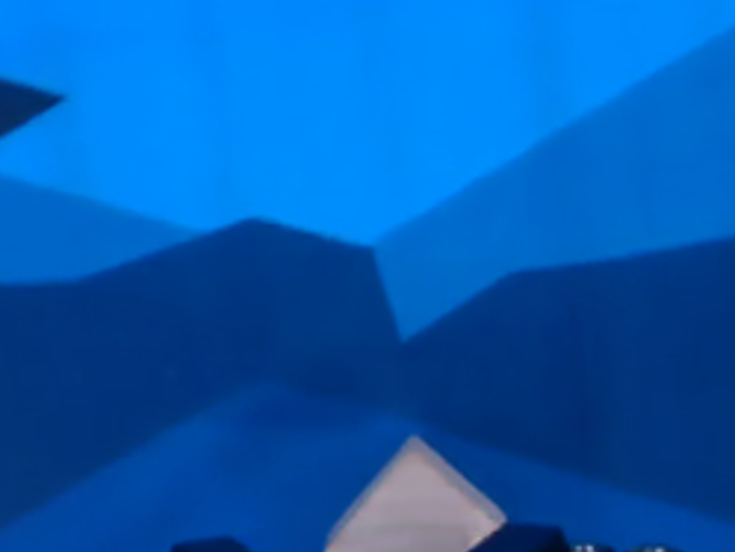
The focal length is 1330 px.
What depth would a depth sensor at the camera report for the spot at (169, 450), in centimeters? Round it. About 33 cm.
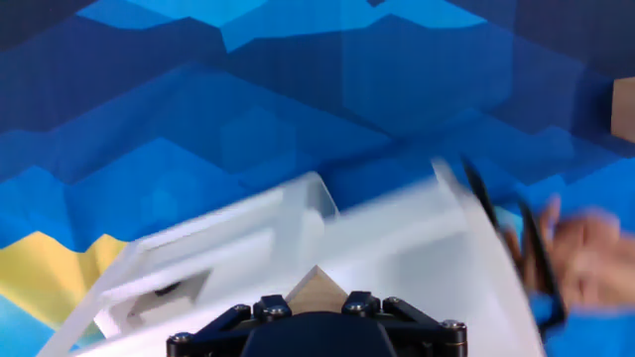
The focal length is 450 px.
What depth would a depth sensor at the camera report for the spot at (2, 268), in centimeters? Round it. About 50 cm.
